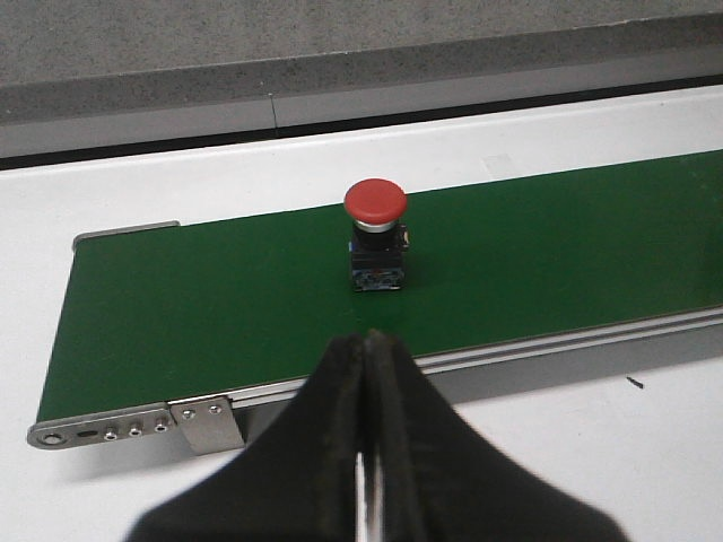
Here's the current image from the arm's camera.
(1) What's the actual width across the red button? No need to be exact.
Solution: 4cm.
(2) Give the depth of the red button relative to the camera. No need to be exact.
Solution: 32cm.
